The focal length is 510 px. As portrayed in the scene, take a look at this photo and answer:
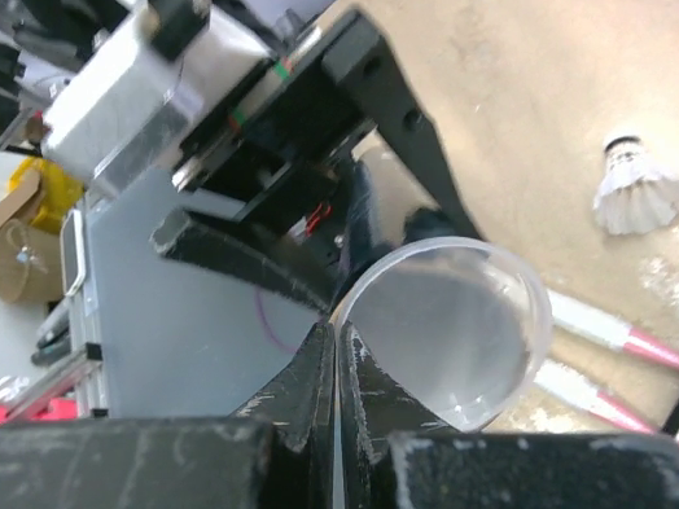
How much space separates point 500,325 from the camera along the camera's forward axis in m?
0.17

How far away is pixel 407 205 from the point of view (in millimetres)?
235

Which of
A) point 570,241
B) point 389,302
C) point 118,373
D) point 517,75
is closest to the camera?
point 389,302

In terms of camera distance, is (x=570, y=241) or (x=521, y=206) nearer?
(x=570, y=241)

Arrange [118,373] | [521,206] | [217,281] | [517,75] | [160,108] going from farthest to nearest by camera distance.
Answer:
1. [118,373]
2. [217,281]
3. [517,75]
4. [521,206]
5. [160,108]

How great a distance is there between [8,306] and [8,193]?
61.4cm

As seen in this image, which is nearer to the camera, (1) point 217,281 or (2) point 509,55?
(2) point 509,55

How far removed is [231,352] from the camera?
620 millimetres

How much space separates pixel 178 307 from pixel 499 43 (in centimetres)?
51.6

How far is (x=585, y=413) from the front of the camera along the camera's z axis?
1.233 ft

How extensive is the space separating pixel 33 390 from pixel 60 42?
2.586 feet

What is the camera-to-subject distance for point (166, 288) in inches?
28.82

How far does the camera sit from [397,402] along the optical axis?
0.09 meters

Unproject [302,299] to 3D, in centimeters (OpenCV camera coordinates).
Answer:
(-1.7, 2.1, 23.7)

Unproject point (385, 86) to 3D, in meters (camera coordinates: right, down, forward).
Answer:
(0.017, -0.061, 0.187)

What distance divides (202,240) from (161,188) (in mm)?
653

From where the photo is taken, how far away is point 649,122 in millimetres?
417

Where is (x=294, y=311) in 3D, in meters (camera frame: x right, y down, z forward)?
(-0.051, 0.065, 0.579)

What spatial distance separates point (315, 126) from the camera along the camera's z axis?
214 mm

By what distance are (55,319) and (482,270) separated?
8.288 feet

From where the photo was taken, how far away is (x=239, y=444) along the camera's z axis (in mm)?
33

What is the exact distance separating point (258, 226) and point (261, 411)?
6.88 inches

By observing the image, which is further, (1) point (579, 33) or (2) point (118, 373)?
(2) point (118, 373)
